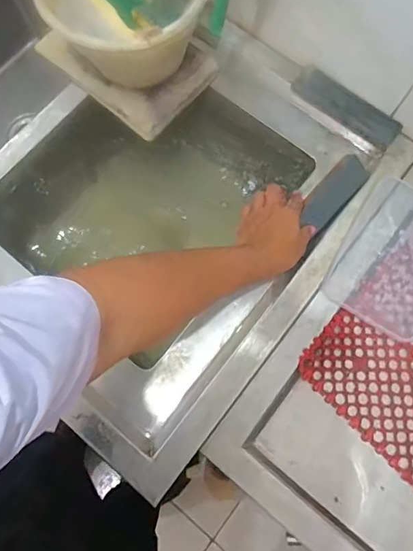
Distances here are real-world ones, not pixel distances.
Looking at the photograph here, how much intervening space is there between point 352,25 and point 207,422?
0.639 meters

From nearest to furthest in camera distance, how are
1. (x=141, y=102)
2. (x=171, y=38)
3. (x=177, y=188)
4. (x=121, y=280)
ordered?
1. (x=121, y=280)
2. (x=171, y=38)
3. (x=141, y=102)
4. (x=177, y=188)

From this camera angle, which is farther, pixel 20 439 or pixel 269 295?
pixel 269 295

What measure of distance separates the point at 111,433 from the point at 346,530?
35.3 cm

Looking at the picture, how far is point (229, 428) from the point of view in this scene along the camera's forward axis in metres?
0.661

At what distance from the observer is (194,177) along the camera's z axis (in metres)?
0.898

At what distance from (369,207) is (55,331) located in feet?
1.889

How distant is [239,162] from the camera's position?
806mm

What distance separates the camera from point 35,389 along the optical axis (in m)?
0.278

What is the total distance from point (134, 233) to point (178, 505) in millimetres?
912

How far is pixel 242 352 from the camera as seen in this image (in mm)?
678

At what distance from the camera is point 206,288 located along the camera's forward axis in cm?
49.2

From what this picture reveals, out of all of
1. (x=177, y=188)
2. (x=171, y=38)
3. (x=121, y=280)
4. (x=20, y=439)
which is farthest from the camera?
(x=177, y=188)

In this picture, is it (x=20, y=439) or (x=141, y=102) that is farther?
(x=141, y=102)

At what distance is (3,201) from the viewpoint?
0.782 m

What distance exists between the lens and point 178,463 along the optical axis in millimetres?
647

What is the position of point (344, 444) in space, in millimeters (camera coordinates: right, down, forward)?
(202, 245, 667)

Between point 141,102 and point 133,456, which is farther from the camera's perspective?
point 141,102

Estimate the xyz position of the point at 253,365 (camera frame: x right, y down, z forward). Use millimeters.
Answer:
(70, 133, 674)

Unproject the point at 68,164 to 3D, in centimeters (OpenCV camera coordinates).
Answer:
(-26.1, -20.9, 82.4)

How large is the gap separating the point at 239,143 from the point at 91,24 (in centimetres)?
31.1

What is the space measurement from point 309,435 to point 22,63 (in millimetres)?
1118

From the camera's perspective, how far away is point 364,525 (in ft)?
2.105
